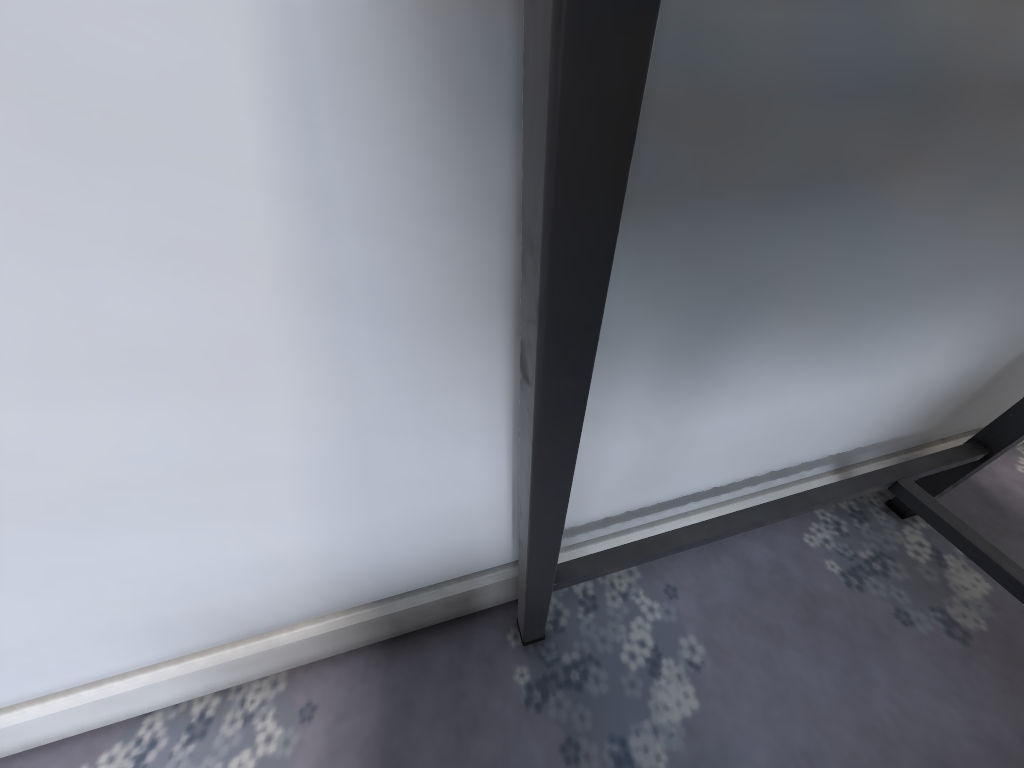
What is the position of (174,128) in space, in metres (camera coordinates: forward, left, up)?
(0.135, 0.125, 0.095)

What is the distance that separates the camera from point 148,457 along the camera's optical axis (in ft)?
0.736

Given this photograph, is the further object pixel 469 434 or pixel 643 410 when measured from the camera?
pixel 643 410

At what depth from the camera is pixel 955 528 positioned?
0.421m

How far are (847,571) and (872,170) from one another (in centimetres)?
60.5

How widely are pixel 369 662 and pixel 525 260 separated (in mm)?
562

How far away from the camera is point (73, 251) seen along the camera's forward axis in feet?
0.493

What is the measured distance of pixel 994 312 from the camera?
15.25 inches

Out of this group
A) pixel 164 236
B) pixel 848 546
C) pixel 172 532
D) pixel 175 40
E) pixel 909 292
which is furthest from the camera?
pixel 848 546

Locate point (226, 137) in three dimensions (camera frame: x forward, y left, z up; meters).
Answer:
(0.140, 0.110, 0.095)

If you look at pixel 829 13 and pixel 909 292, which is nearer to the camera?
pixel 829 13

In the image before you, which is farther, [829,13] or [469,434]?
[469,434]

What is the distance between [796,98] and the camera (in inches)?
7.41

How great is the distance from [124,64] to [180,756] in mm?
654

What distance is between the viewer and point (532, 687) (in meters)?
0.457

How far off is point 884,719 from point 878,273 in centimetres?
52.8

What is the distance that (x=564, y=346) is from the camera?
16.1cm

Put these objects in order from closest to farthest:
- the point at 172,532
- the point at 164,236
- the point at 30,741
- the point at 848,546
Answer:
the point at 164,236
the point at 172,532
the point at 30,741
the point at 848,546

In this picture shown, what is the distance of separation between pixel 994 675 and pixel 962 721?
3.56 inches

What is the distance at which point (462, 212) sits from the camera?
7.12 inches

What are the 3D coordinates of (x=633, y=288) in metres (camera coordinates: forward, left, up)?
(0.239, -0.080, 0.063)

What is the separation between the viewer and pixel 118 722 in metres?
0.436

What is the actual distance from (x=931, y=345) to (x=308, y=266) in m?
0.599
